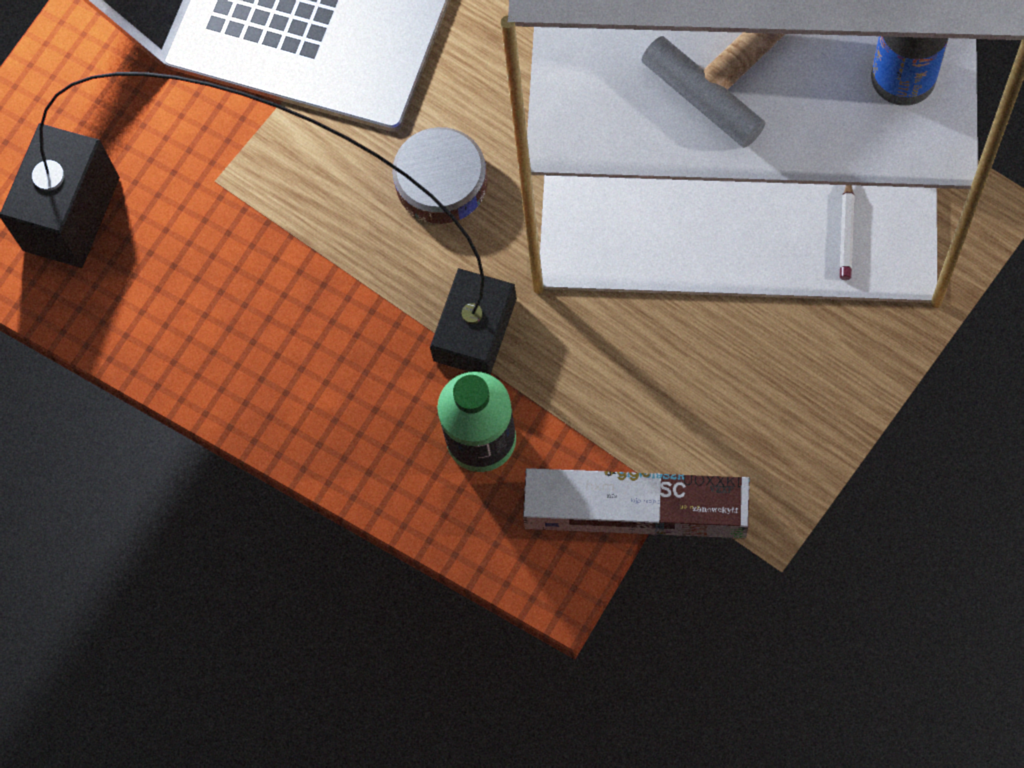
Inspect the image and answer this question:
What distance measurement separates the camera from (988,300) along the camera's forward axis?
2.707 m

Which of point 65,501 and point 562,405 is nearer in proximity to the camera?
point 562,405

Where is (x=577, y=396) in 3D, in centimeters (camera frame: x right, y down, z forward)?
(5.8, 1.1, 192.3)

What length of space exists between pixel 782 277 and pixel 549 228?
0.707 feet

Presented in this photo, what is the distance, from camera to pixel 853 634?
2.577 meters

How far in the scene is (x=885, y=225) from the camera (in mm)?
1954

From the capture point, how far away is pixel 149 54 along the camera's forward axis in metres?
2.034

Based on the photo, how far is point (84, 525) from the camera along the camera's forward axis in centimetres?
267.4

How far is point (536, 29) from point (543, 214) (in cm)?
25.1

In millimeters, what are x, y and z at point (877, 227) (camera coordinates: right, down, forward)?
(330, -141, 1954)

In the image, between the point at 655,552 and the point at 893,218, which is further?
the point at 655,552

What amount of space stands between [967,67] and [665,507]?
0.442 meters

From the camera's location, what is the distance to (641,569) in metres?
2.617

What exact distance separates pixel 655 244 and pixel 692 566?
746mm

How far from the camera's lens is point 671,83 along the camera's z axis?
1724 millimetres

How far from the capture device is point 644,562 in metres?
2.620

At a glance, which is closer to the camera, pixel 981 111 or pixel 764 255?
pixel 764 255
